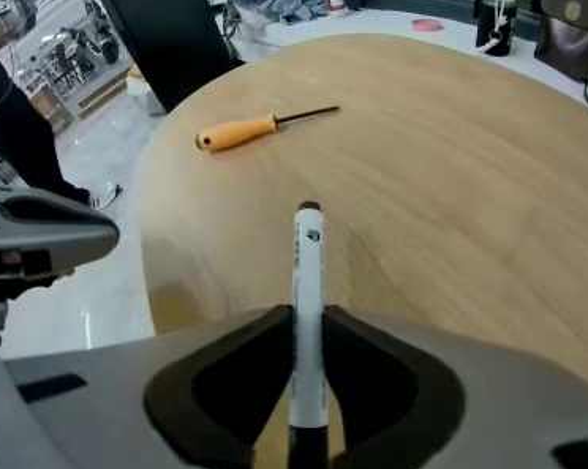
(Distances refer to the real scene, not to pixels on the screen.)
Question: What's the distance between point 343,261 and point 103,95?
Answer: 151.0 inches

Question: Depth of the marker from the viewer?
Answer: 4.7 inches

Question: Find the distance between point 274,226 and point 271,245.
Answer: 0.7 inches

